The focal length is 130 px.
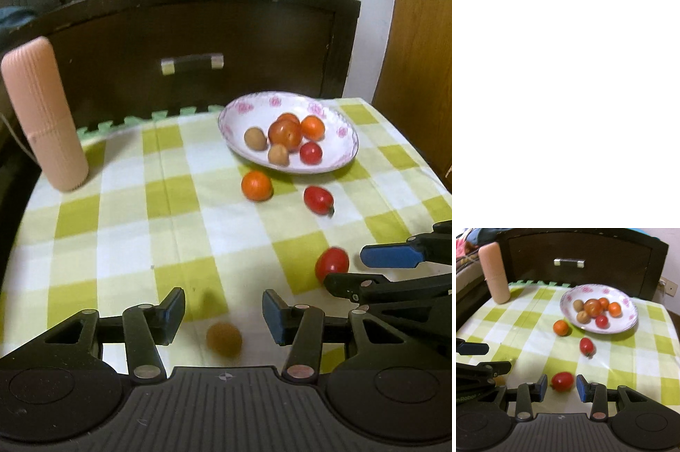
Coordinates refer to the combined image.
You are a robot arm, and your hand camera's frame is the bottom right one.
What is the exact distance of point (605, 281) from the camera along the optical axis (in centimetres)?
35.6

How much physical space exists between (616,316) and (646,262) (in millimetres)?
195

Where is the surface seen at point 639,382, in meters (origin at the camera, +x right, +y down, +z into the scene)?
(0.131, 0.073, 0.196)

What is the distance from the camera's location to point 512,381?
0.202 m

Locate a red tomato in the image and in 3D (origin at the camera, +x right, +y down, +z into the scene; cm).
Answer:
(586, 345), at (3.3, 1.0, 22.3)

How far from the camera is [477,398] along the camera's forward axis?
0.220ft

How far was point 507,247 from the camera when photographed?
338 mm

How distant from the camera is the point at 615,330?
252 millimetres

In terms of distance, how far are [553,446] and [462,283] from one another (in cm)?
45.4

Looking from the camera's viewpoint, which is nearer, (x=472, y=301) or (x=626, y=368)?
(x=626, y=368)

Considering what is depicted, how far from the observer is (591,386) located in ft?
0.330

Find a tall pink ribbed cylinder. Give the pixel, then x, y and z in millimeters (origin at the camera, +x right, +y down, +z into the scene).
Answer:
[494, 272], at (-187, -180, 263)

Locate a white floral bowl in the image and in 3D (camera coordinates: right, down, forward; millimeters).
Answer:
[628,324], at (127, -33, 245)

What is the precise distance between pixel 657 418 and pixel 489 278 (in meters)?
0.399

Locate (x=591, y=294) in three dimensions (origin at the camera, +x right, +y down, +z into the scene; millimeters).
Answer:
(66, -126, 337)

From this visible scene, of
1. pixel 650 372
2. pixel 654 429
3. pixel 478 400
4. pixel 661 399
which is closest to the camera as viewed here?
pixel 654 429

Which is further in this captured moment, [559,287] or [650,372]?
[559,287]

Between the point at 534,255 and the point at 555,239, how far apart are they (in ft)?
0.311

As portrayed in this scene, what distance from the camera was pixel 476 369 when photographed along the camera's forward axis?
0.094 meters

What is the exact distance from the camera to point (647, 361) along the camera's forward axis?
221 millimetres
